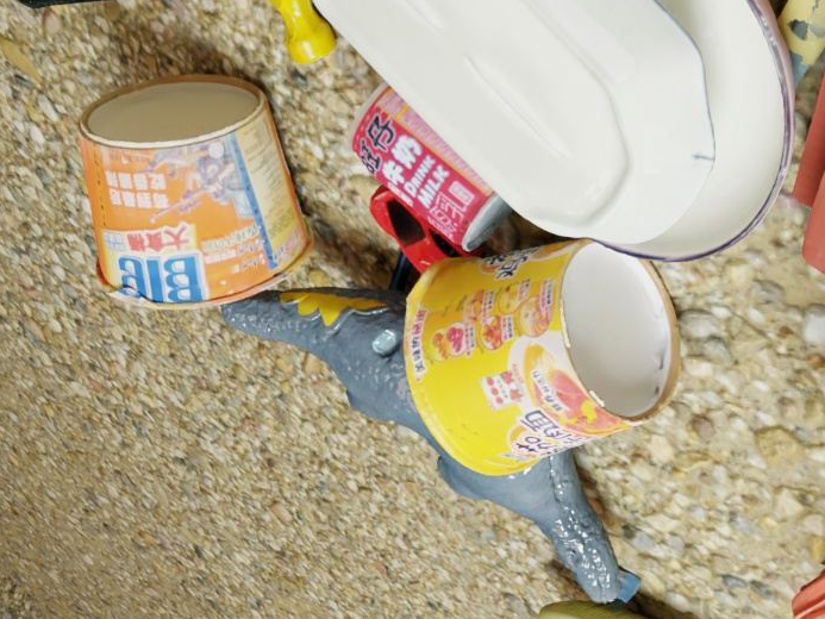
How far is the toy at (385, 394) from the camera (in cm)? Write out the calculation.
Edges: (255, 295), (638, 584)
True span ≈ 33.4 cm
Span in pixels = √((638 − 255)² + (584 − 295)²) = 480 px
Focal length ≈ 1090 px
Distance = focal length × true span ÷ span in pixels = 1090 × 33.4 ÷ 480 = 75.8 cm
